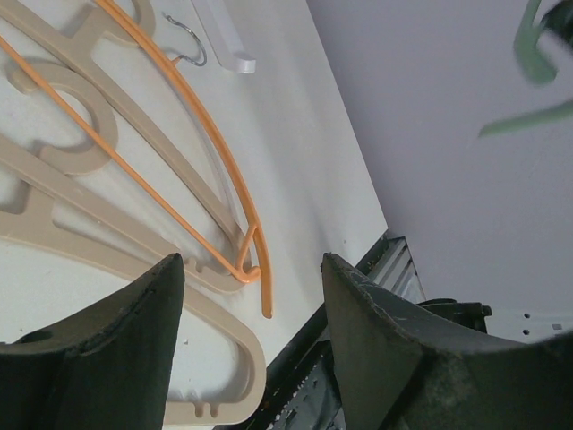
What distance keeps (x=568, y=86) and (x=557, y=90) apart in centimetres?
1.4

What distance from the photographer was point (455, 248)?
740 mm

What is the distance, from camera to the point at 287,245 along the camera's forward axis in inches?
17.40

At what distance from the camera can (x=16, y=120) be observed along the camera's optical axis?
0.745 ft

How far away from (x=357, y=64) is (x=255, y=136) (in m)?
0.378

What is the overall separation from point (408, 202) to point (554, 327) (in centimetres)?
36.9

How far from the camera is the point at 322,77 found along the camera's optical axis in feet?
2.161

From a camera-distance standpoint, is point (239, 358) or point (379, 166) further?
point (379, 166)

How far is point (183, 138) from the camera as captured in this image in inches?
13.56

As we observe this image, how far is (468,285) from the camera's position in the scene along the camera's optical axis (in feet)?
2.456

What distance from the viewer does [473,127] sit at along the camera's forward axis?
67.2 centimetres

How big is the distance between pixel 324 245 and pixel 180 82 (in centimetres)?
27.8

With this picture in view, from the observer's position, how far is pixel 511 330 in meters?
0.416

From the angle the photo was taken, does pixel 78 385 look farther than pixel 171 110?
No

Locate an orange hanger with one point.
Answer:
(268, 288)

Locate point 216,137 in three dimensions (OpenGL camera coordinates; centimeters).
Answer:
(-6.7, 7.3, -35.8)

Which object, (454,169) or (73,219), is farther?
(454,169)

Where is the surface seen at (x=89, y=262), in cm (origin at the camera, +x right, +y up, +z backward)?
(-12.7, -3.0, -23.9)
